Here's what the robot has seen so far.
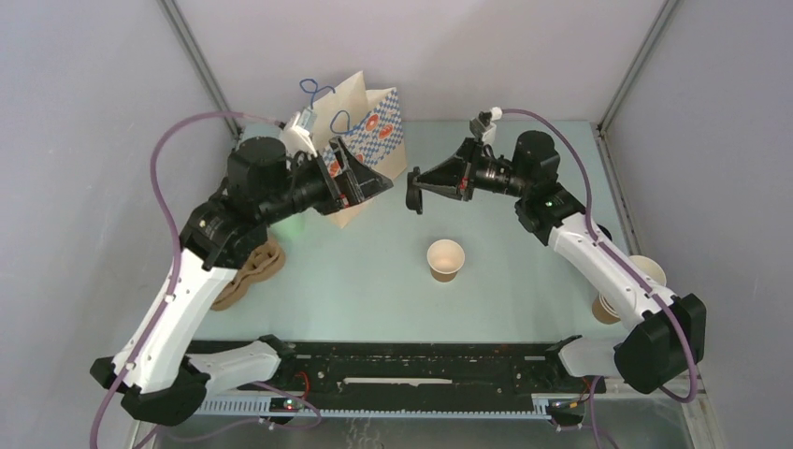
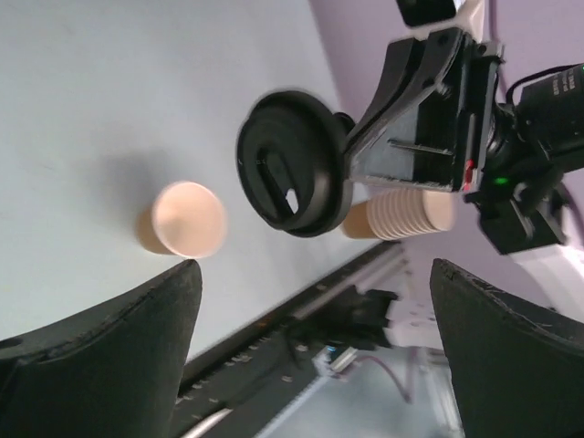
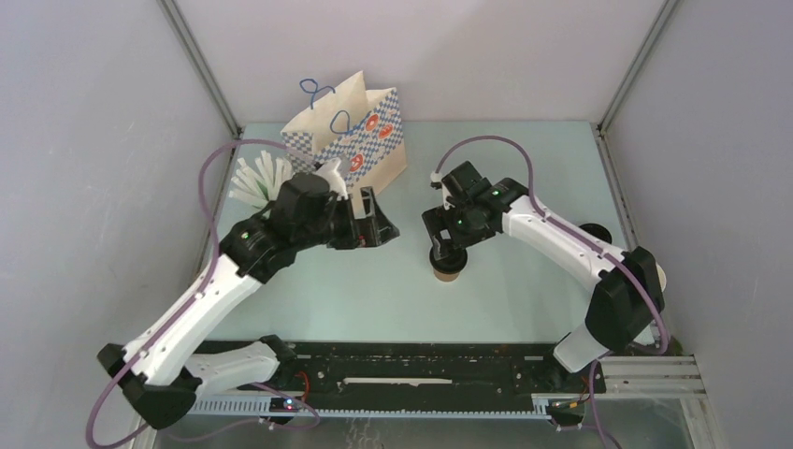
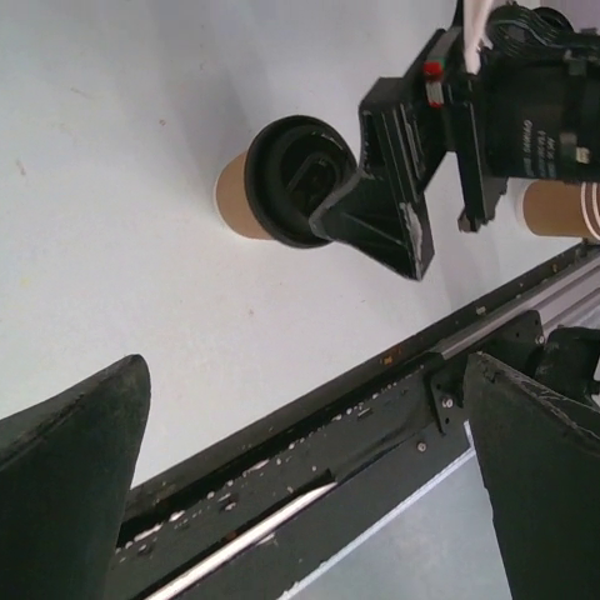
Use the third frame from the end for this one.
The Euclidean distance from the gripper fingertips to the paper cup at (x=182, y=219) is 403 mm.
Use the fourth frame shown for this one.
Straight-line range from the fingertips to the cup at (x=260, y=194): 214 mm.
